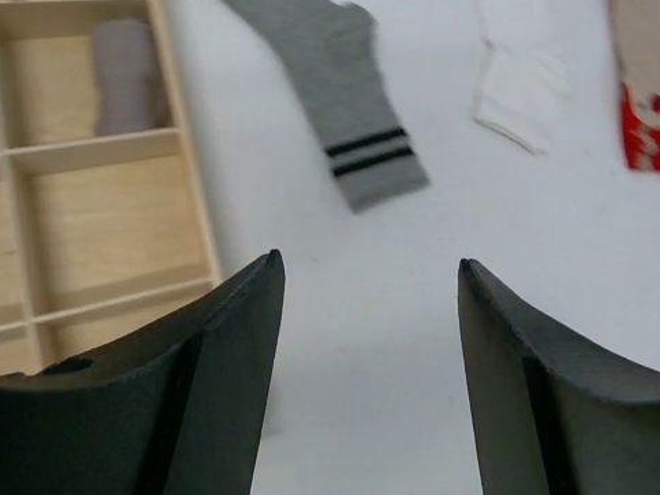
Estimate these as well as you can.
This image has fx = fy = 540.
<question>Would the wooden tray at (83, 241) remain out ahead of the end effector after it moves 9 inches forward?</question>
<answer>No.</answer>
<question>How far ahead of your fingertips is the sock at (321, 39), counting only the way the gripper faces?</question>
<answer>339 millimeters.</answer>
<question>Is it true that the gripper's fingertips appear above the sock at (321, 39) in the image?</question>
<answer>No.</answer>
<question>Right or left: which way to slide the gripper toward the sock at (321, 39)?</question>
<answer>Left.</answer>
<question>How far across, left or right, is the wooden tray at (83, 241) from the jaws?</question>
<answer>Left by 217 millimeters.</answer>
